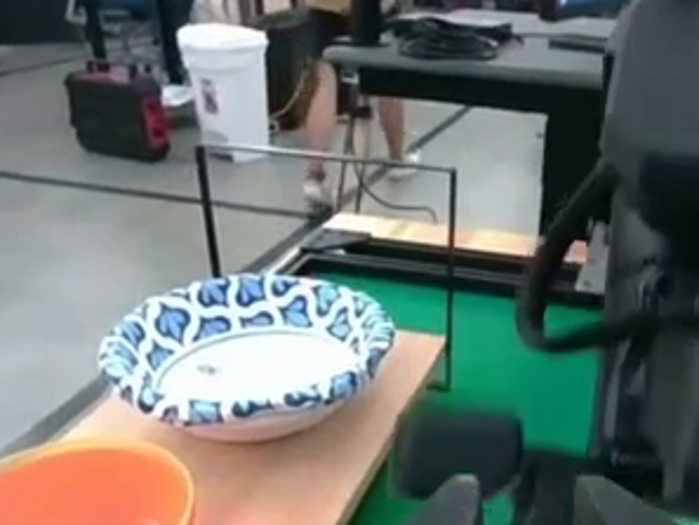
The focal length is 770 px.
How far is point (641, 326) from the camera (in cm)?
23.5
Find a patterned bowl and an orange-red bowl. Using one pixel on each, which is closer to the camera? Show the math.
Patterned bowl: pixel (243, 354), depth ≈ 53.2 cm
Orange-red bowl: pixel (74, 509), depth ≈ 38.2 cm
Compare the depths: 38.2 < 53.2
Answer: orange-red bowl
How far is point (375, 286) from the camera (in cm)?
76.4
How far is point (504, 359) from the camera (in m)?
0.650
